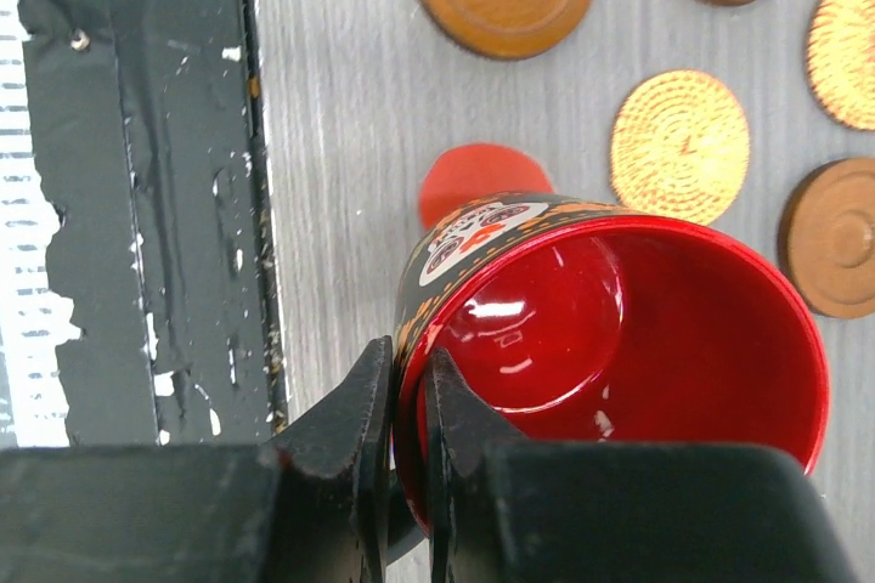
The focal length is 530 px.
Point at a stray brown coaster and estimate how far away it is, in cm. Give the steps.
Position in the image: (850, 221)
Edges: (849, 159), (849, 317)
Apparent span = 317 - 159 = 158 px
Actual span: about 10.8 cm
Depth = focal length * actual span / apparent span = 530 * 10.8 / 158 = 36.2 cm
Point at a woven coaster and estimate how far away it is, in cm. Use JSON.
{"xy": [682, 124], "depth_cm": 32.3}
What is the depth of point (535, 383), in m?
0.19
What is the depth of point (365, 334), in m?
0.30
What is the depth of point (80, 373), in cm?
27.0
